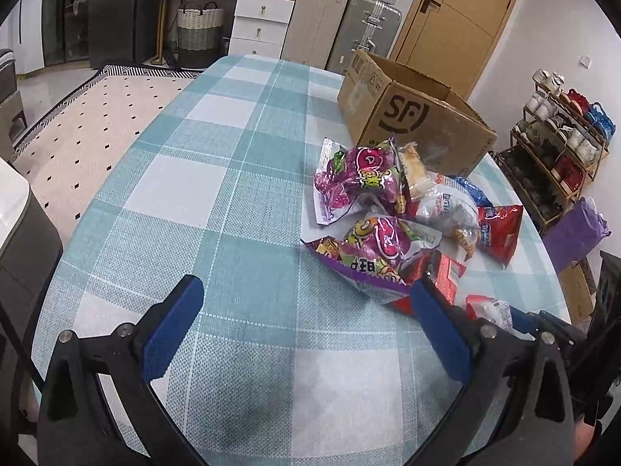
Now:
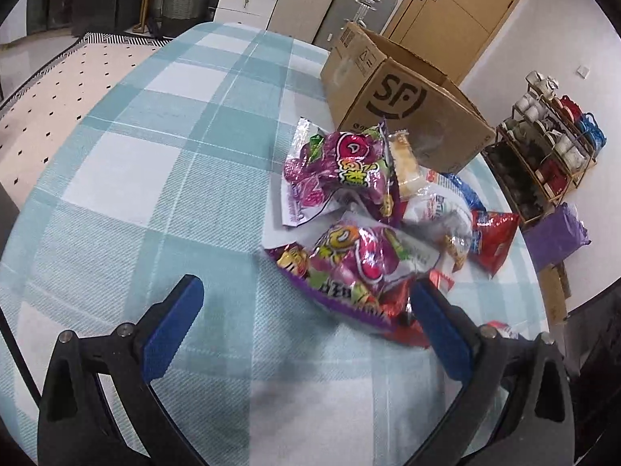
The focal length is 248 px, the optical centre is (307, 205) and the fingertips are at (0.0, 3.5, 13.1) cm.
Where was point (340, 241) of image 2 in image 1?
[363, 229]
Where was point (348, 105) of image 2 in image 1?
[363, 124]
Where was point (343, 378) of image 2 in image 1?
[372, 349]
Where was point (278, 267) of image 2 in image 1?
[315, 255]
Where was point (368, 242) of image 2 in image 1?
[385, 228]
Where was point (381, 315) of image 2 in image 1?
[399, 281]
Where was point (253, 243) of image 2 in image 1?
[294, 238]
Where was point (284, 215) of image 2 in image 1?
[318, 216]
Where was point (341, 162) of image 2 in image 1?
[361, 172]
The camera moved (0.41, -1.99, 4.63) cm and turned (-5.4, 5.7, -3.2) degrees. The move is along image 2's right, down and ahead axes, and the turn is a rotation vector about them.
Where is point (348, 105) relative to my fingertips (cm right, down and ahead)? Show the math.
Match in image 1: (363, 124)
Lens distortion: small
Corrected for the turn = (363, 124) rotated by (5.4, -5.7, 3.2) degrees = (344, 102)
Parallax in x = 344 - 348 = -4 px, too small to triangulate
Estimated depth ~ 28.4 cm
Right of the camera ~ 5.0 cm
Down from the camera ~ -12.2 cm
Offset = (right, down, depth) - fingertips = (5.0, -12.2, 28.4) - (0.0, 3.5, 13.1) = (5.0, -15.7, 15.3) cm
Between the fingers? no
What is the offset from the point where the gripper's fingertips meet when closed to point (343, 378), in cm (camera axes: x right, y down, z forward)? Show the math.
Match in image 1: (372, 349)
Lens distortion: too large to triangulate
Estimated depth ~ 14.2 cm
Right of the camera ~ 2.6 cm
Down from the camera ~ 12.2 cm
Offset = (right, down, depth) - fingertips = (2.6, 12.2, 14.2) - (0.0, 3.5, 13.1) = (2.6, 8.7, 1.1) cm
Between the fingers? no
